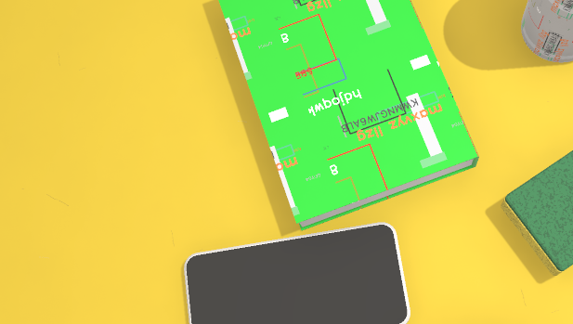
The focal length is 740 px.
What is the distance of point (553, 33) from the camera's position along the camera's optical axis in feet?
1.55

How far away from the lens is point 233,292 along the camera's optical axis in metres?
0.49

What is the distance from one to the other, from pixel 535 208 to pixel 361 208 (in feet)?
0.37

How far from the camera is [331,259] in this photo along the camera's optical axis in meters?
0.49

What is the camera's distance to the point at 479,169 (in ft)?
1.64

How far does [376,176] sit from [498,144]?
0.297ft

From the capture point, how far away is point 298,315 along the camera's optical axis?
1.580 ft

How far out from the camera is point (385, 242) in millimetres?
486

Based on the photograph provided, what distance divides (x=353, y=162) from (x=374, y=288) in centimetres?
8.3

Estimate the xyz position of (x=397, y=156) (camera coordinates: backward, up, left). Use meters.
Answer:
(-0.484, 0.004, -0.073)

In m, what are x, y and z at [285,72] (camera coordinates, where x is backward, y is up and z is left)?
(-0.512, 0.061, 0.001)

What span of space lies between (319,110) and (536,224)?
0.16m

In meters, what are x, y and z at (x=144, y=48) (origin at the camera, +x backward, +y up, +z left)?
(-0.562, 0.084, 0.106)

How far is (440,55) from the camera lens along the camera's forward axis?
526 mm

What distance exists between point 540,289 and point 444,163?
0.333ft

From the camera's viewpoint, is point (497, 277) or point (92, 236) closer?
point (497, 277)

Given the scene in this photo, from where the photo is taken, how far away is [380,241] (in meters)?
0.49

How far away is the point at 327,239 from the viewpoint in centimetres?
49.3

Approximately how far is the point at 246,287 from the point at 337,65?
0.16m
